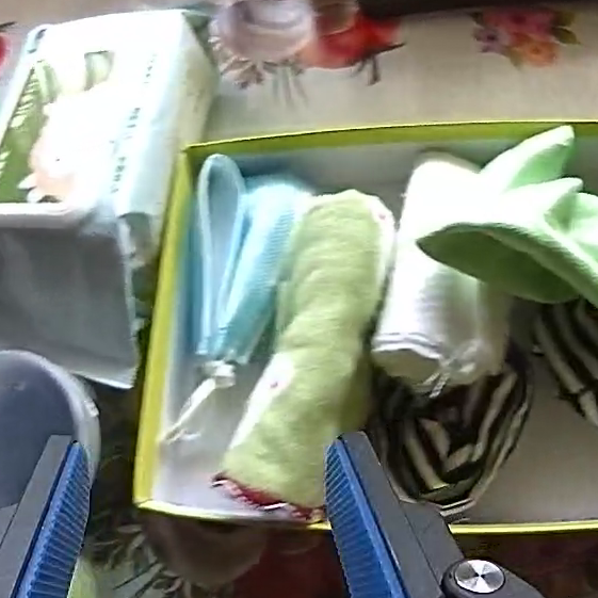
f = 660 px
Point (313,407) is 6 cm above the table.
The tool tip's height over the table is 13 cm.
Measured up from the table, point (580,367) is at 3 cm.
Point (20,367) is 6 cm above the table.
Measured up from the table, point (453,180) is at 3 cm.
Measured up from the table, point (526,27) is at 0 cm.
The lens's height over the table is 26 cm.
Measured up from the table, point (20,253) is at 6 cm.
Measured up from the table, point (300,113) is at 0 cm.
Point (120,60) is 6 cm above the table.
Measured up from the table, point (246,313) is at 3 cm.
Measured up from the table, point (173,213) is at 3 cm.
